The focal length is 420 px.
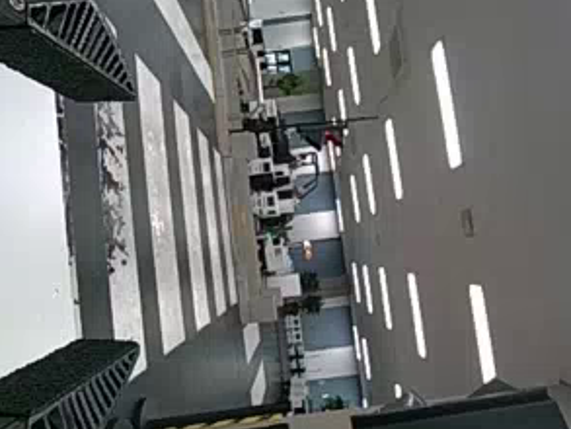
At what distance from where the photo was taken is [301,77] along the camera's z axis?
496.35 inches

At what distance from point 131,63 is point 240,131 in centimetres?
373.1

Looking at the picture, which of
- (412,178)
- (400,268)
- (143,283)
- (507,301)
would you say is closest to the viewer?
(143,283)

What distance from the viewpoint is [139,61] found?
3.304 m

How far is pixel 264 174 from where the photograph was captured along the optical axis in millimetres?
9413

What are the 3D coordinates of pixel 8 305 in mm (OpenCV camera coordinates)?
(-298, 98, 458)

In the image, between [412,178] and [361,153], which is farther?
[361,153]

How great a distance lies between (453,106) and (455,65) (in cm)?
38.5

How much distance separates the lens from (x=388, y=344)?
8.652 m

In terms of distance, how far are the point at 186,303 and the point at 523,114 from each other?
3.026m

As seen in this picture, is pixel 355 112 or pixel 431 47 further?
pixel 355 112

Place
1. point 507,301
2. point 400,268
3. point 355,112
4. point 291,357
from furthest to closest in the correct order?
point 291,357 > point 355,112 > point 400,268 > point 507,301

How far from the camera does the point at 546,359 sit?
9.635ft

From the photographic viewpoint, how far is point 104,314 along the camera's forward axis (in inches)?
87.82

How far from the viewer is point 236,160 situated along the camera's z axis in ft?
24.503

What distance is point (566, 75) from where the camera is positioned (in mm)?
2394

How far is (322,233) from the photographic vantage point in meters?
12.880

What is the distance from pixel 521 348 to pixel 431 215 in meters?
2.104

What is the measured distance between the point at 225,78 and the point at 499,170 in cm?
499.9

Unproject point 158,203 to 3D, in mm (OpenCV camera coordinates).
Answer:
(-988, -83, 3328)

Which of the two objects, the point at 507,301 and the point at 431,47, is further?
the point at 431,47

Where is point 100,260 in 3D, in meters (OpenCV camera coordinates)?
(-0.983, 0.244, 2.261)

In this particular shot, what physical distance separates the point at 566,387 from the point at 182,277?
296.0 centimetres
